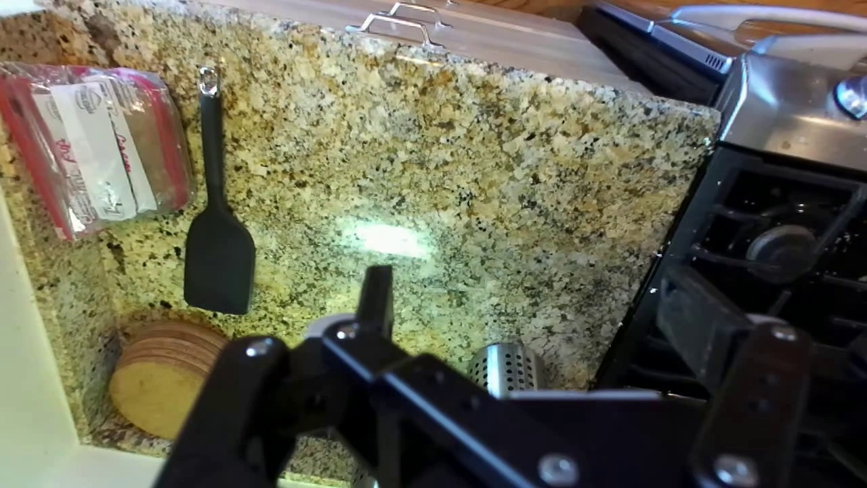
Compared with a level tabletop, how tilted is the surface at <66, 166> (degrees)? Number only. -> 10
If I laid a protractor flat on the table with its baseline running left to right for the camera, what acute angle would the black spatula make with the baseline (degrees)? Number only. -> 77
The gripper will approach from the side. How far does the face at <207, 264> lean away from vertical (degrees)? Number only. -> 87
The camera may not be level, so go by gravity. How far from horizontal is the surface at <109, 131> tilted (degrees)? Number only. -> 32
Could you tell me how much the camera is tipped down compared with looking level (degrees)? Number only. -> 58
